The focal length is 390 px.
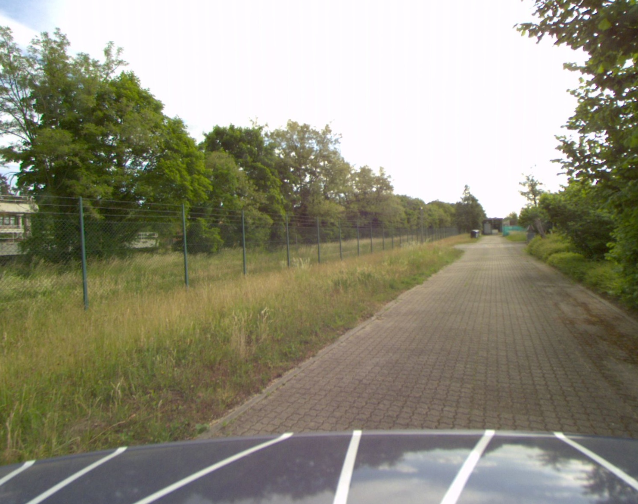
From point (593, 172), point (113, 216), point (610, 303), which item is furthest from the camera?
point (113, 216)

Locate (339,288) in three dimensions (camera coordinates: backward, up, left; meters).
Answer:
(-9.91, -0.92, -0.57)

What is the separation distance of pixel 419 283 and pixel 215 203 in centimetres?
2200

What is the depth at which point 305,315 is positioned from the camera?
727 cm

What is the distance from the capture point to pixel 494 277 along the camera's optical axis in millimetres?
13198

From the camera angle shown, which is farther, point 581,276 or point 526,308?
point 581,276

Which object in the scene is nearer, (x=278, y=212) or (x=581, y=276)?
(x=581, y=276)

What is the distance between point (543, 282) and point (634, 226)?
650 cm

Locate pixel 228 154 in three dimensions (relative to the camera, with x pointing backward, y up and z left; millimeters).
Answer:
(-31475, 7733, 6900)

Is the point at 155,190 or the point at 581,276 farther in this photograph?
the point at 155,190

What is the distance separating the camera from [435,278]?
14.1m

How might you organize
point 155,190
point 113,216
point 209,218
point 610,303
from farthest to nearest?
point 209,218 > point 113,216 > point 155,190 > point 610,303

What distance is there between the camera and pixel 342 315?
7774 millimetres

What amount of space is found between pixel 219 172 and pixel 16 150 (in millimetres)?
11200

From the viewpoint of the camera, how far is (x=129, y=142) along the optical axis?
71.4ft

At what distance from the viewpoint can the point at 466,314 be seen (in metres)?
7.65

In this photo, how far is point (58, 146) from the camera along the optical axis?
20.3 metres

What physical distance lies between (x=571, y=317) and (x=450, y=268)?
1065 cm

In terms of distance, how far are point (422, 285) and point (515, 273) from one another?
15.2 feet

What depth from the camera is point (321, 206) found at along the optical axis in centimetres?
4266

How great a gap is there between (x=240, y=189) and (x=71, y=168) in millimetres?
12640

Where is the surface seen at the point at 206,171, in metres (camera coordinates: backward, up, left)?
(-25.22, 5.07, 6.86)

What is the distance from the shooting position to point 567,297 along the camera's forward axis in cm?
880
